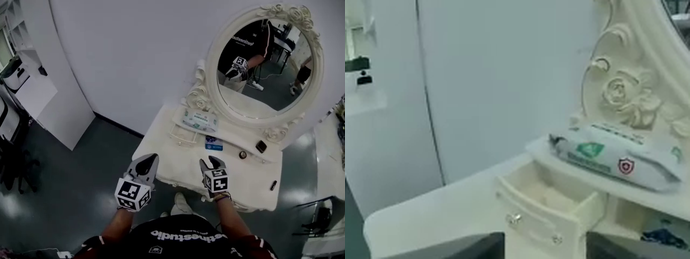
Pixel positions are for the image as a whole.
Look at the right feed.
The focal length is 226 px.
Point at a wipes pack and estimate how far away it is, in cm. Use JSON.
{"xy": [615, 155], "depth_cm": 26.9}
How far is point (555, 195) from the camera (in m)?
0.390
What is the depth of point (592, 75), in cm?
40.3
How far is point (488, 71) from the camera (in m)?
0.733
